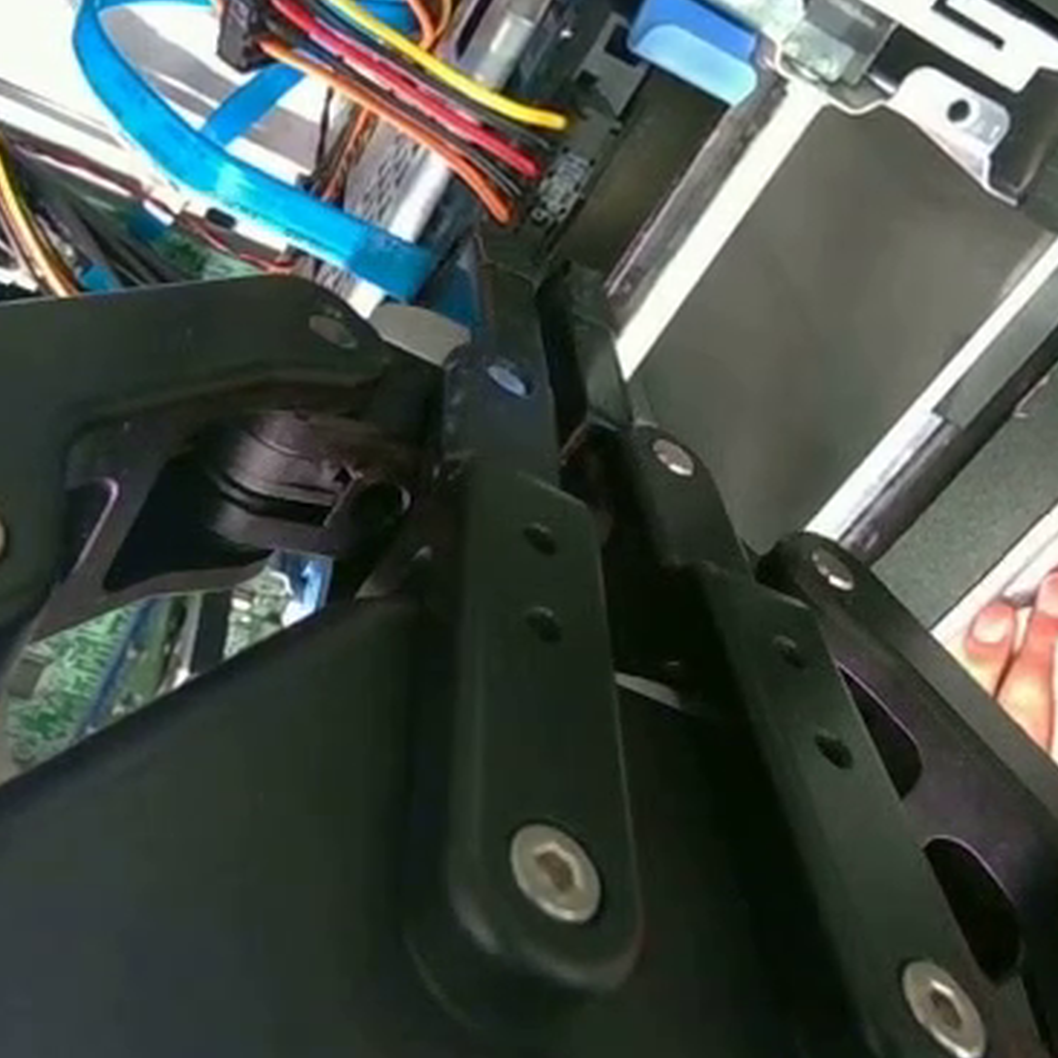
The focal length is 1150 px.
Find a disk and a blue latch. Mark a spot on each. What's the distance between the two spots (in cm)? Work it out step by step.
Disk: at (582, 117), depth ≈ 15.2 cm
Blue latch: at (709, 30), depth ≈ 14.5 cm
Offset across the image ≈ 1.8 cm
Depth offset = 15.2 - 14.5 = 0.7 cm
Straight-line distance = √(offset across the image² + depth offset²) = √(1.8² + 0.7²) = 1.9 cm
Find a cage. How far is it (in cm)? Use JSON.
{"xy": [886, 59], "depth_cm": 15.3}
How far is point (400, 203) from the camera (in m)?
0.175
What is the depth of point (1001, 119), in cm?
15.4
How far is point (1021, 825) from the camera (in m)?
0.099
